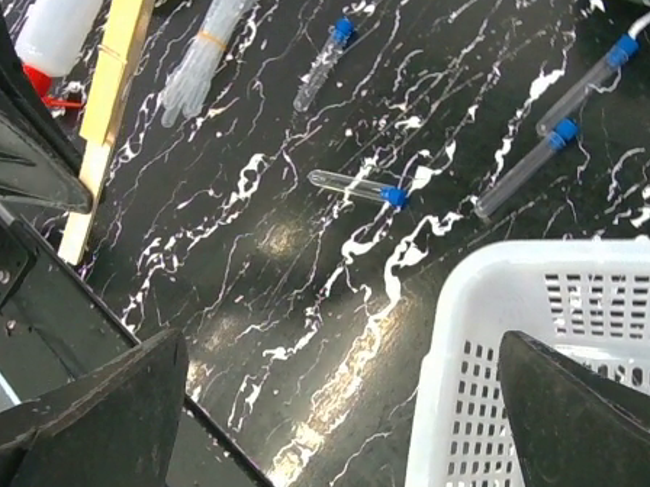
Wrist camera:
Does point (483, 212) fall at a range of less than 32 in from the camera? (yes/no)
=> yes
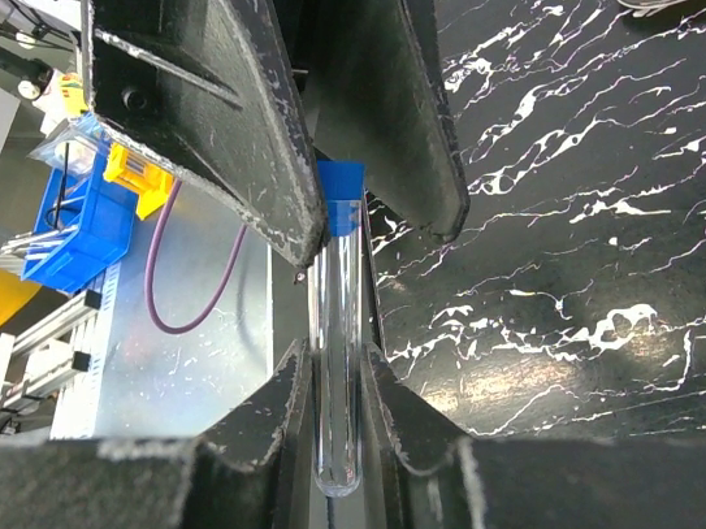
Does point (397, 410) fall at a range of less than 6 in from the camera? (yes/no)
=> yes
